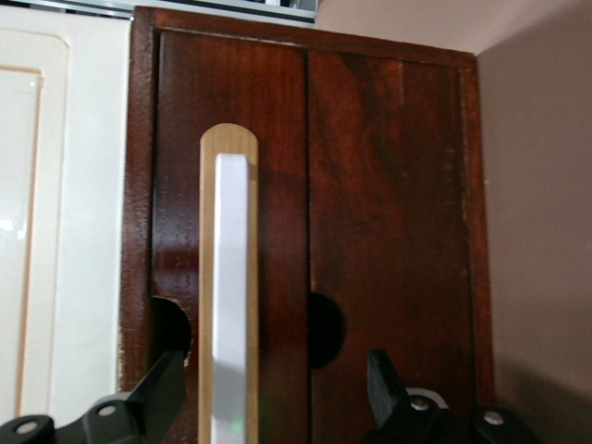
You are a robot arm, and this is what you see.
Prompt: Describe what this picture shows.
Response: A dark reddish-brown wooden cabinet with rounded cutouts stands behind a pale wooden strip with a white bar on it, with black gripper fingers at the bottom.

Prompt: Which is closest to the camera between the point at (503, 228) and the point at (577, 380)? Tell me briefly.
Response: That's the point at (577, 380).

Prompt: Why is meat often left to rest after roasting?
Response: Resting helps the meat keep its juices when it is cut.

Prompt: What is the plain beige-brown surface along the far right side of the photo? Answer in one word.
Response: Wall

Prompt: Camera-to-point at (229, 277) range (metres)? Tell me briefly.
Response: About 0.149 m from the camera.

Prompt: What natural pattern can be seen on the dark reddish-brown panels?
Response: Wood grain

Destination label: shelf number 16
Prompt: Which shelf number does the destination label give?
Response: The destination label gives shelf number 16.

